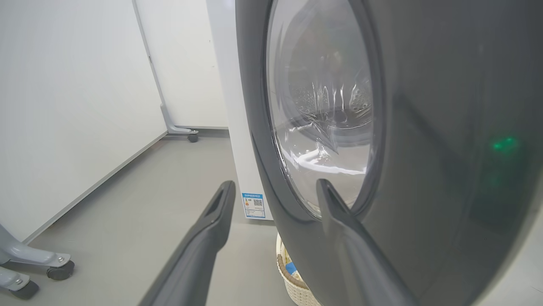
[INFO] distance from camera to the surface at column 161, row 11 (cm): 95.9
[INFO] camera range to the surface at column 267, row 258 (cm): 59.3
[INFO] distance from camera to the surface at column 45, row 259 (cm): 59.7
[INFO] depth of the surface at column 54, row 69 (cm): 69.2
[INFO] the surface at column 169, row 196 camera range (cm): 86.0
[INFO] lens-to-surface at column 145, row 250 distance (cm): 63.7
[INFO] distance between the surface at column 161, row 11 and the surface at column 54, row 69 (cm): 53.3
